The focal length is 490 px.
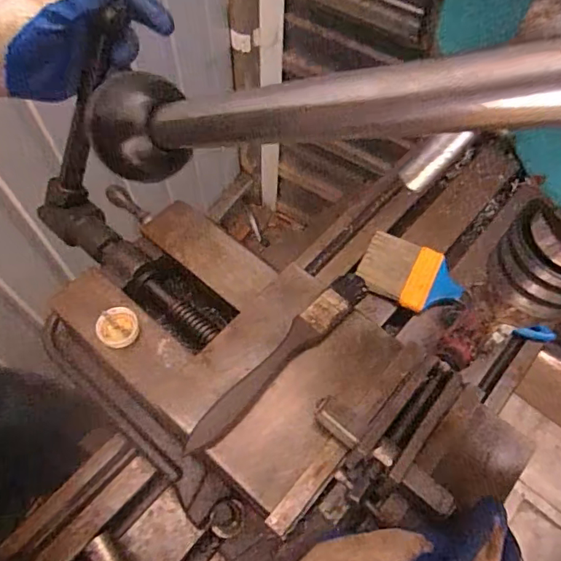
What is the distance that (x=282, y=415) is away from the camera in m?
0.338

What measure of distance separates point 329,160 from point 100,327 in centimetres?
108.8

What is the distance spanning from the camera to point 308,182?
1.489 metres

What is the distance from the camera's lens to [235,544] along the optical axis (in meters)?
0.378

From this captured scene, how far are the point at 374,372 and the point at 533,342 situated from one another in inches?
8.84

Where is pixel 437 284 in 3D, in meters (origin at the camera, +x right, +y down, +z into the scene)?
(0.161, 0.004, 0.502)

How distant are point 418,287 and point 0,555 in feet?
1.407

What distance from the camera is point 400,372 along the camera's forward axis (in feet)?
1.138

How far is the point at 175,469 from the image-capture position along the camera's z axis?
0.411 meters

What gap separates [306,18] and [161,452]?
3.172ft

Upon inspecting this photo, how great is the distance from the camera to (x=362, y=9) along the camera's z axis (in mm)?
976

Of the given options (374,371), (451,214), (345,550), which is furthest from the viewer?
(451,214)

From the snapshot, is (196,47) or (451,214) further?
(196,47)

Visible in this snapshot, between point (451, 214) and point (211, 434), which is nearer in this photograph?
point (211, 434)

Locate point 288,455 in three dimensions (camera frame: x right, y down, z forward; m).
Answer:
(0.005, 0.116, 0.324)

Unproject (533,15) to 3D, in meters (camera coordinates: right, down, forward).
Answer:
(0.061, -0.064, 0.119)

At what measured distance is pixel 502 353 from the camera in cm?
47.8

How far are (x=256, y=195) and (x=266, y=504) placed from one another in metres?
1.391

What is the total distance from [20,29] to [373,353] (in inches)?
13.73

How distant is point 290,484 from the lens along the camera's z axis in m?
0.315

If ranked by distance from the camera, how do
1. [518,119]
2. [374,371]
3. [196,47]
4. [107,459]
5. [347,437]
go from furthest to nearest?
[196,47]
[107,459]
[374,371]
[347,437]
[518,119]

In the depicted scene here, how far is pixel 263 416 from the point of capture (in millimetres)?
338

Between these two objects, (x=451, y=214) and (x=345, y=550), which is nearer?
(x=345, y=550)
